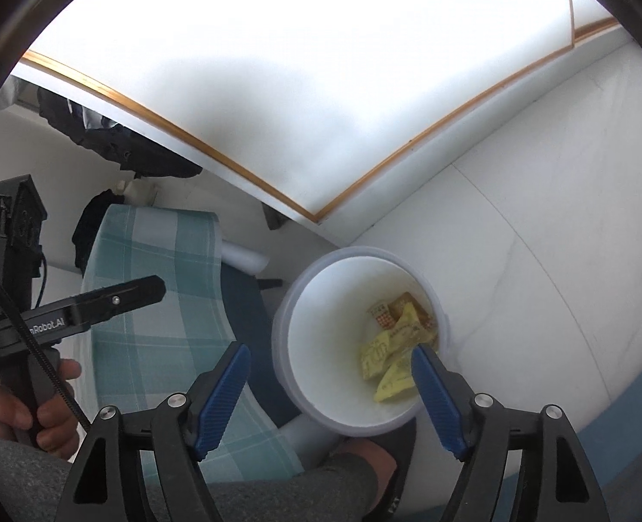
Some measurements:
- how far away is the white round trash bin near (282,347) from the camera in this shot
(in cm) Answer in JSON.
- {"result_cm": 29.9}
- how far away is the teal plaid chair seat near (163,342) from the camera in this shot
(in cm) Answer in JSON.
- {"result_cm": 26.3}
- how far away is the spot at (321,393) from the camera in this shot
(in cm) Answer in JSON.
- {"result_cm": 29.5}
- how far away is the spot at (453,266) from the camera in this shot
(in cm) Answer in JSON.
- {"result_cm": 41.9}
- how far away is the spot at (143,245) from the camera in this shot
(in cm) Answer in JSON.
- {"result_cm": 31.7}
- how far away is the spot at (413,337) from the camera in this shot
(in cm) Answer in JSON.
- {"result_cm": 35.5}
